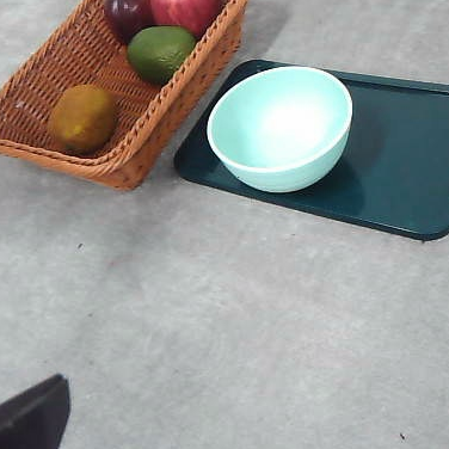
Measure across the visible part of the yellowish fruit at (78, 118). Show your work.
Actual size ≈ 5.9 cm
Edge pixels: (51, 112), (114, 127)
Apparent size = √((114 − 51)² + (127 − 112)²) = 65 px
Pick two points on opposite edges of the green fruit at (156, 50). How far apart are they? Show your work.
Actual size ≈ 6.1 cm
Edge pixels: (138, 74), (177, 26)
Apparent size = √((177 − 138)² + (74 − 26)²) = 62 px
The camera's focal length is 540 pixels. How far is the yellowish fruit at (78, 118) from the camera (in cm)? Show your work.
Depth = focal length × actual size ÷ apparent size = 540 × 5.9 ÷ 65 = 49.0 cm
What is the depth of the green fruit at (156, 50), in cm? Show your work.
Depth = focal length × actual size ÷ apparent size = 540 × 6.1 ÷ 62 = 53.1 cm
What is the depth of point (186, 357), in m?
0.405
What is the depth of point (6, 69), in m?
0.671
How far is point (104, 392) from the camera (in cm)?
40.5
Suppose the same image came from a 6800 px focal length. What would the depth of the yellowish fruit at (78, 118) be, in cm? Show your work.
Depth = focal length × actual size ÷ apparent size = 6800 × 5.9 ÷ 65 = 617.2 cm
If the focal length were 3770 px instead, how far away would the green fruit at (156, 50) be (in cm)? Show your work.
Depth = focal length × actual size ÷ apparent size = 3770 × 6.1 ÷ 62 = 370.9 cm
